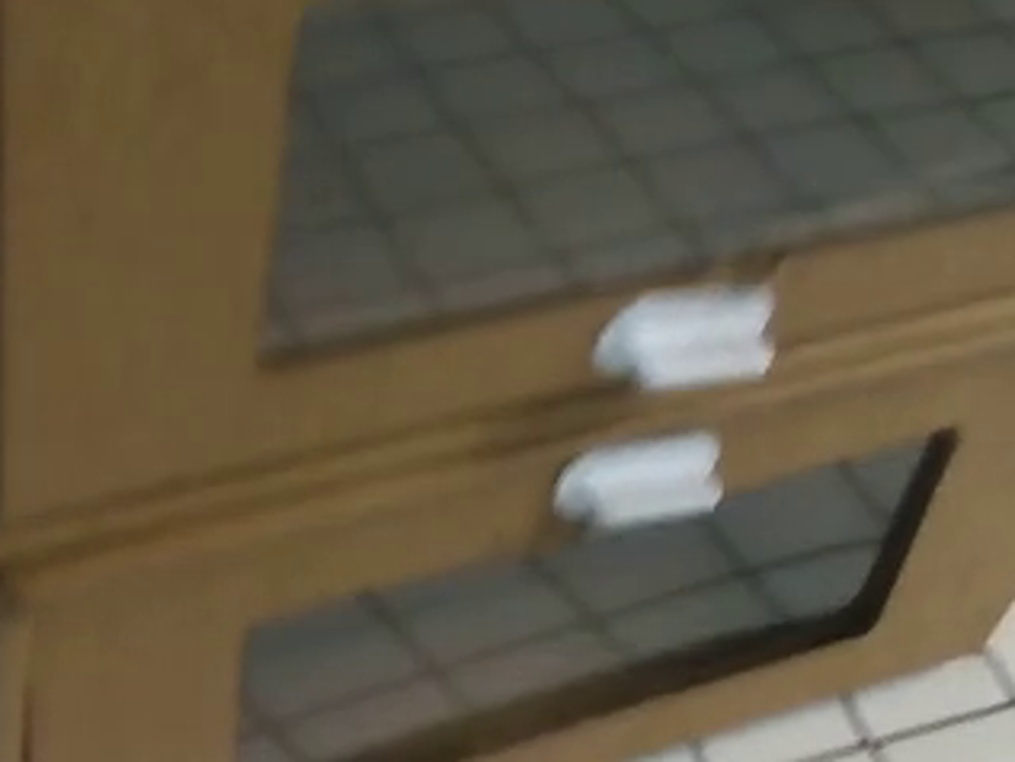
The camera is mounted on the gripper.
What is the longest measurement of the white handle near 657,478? 0.035 m.
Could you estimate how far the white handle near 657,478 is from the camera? 0.392 m.
